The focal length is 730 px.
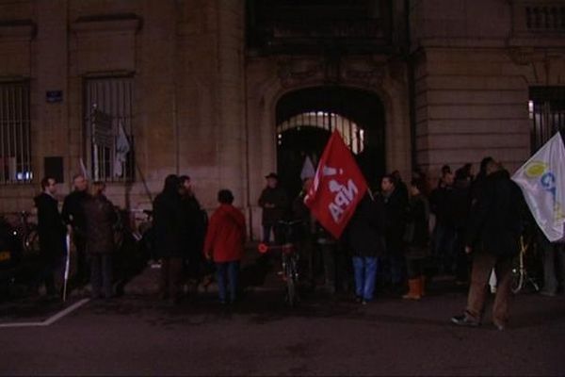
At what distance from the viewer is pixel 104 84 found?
15695 millimetres

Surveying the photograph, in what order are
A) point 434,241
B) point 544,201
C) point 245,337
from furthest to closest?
point 434,241, point 544,201, point 245,337

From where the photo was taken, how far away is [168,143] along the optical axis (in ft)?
50.0

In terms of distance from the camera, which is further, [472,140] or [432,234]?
[472,140]

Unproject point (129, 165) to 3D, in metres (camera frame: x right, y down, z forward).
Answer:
(-3.30, -0.50, 15.62)

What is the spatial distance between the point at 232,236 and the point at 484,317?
3.54m

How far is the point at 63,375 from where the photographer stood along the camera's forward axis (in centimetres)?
659

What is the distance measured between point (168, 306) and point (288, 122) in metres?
8.01

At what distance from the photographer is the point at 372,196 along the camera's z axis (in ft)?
33.6

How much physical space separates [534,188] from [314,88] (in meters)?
7.26

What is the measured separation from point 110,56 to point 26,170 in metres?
3.14

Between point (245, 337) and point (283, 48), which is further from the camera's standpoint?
point (283, 48)

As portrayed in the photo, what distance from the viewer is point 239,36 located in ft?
51.2

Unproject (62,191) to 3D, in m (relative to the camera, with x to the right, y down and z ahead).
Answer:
(-4.70, 0.07, 15.52)

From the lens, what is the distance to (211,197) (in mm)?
15156

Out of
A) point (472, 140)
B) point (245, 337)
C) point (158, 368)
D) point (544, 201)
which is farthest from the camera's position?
point (472, 140)

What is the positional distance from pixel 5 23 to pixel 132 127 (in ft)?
11.6

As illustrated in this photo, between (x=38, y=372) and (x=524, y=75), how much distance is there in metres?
12.1

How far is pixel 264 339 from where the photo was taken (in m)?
7.89

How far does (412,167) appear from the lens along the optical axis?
1590cm

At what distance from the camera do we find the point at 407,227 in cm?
1043

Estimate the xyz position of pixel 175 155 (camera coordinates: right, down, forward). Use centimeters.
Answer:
(-224, -68, 1521)

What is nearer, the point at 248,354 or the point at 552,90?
the point at 248,354
